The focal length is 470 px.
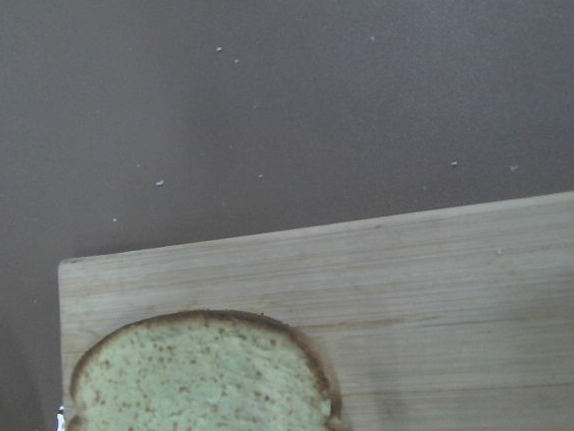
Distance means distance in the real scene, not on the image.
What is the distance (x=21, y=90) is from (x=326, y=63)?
167 millimetres

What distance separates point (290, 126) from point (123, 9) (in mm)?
114

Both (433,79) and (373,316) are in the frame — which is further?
(433,79)

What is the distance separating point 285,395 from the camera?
6.44 inches

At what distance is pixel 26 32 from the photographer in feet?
0.85

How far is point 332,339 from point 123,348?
0.264 ft

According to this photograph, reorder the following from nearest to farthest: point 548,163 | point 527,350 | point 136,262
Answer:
point 527,350 → point 548,163 → point 136,262

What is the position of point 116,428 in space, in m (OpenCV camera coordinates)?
(-0.066, 0.082, 0.179)

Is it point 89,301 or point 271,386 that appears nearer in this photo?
point 271,386

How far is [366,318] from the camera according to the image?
17.6 centimetres

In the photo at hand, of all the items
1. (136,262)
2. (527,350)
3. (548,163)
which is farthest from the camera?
(136,262)

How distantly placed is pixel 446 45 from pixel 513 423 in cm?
15.1

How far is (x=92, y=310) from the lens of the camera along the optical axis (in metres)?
0.21

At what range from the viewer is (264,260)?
0.19m

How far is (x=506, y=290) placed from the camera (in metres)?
0.17

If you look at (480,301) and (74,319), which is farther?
(74,319)

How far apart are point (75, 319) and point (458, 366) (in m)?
0.16

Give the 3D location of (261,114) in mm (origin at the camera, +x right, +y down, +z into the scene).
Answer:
(-12, -47, 217)

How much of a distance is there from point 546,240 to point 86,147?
0.21 meters

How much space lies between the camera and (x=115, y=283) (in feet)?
0.67

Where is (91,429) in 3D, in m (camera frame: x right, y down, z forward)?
(-0.077, 0.084, 0.183)

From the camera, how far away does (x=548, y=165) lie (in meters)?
0.18

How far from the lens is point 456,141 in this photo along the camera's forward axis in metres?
0.19
